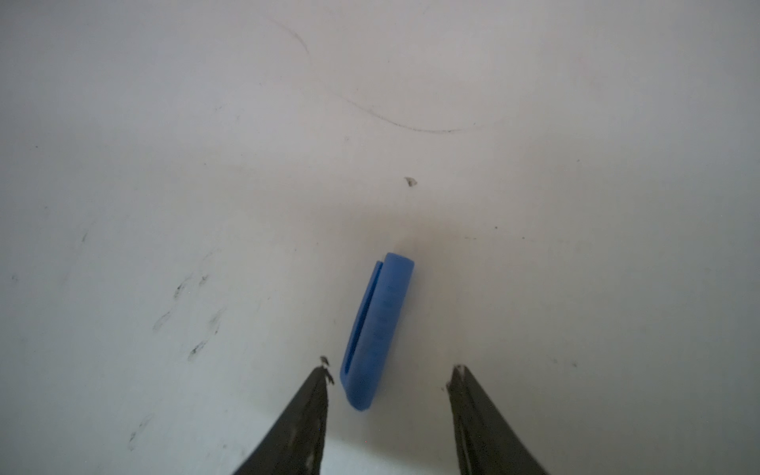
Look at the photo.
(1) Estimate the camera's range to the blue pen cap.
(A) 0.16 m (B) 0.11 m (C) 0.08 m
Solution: (B)
